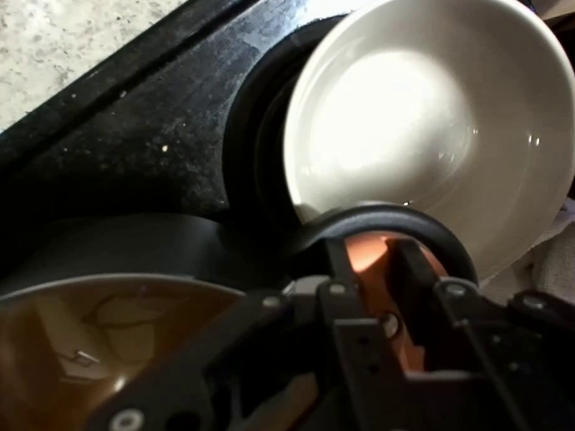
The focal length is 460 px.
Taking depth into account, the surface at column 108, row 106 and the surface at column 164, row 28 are 6.2cm apart.
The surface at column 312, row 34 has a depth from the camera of 30.5cm.
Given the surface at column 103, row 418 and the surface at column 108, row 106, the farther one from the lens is the surface at column 108, row 106.
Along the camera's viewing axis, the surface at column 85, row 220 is 31.0cm out.
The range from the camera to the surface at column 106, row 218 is 30.2cm.
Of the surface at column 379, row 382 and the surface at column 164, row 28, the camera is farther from the surface at column 164, row 28.
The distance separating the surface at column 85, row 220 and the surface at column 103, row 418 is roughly 25.3cm.
